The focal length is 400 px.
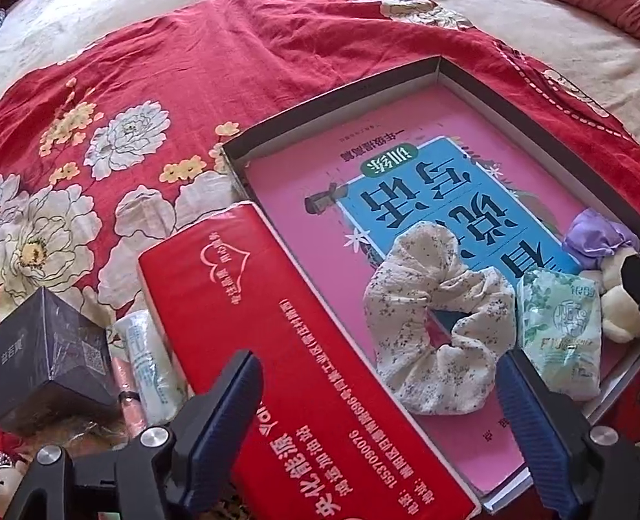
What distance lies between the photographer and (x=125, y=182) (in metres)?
0.331

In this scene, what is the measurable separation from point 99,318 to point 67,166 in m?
0.205

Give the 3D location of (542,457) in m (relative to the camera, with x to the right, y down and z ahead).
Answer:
(0.049, 0.046, 0.072)

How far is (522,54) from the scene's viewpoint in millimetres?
373

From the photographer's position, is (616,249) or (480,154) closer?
(616,249)

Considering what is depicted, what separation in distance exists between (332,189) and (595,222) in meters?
0.192

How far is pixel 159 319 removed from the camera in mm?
166

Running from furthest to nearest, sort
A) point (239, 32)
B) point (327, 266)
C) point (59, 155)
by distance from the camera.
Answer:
point (239, 32) > point (59, 155) > point (327, 266)

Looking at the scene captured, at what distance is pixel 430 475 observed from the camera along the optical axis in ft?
0.418

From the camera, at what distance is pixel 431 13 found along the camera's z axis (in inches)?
17.89

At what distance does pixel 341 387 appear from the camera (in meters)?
0.147

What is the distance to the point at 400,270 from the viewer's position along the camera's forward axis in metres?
0.220

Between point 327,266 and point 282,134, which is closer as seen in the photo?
point 327,266

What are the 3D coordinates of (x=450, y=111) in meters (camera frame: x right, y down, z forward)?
(0.116, -0.136, 0.329)

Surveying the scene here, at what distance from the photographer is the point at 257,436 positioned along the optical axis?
0.451 ft

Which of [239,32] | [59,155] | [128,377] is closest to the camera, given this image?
[128,377]

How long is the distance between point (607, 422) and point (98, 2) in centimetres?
110.4

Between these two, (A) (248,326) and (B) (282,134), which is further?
(B) (282,134)

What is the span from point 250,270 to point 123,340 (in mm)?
92

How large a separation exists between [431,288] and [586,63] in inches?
15.87

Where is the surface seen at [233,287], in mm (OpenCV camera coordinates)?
(-38, 12, 172)

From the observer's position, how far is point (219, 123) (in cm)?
35.9

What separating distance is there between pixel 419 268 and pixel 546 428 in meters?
0.151
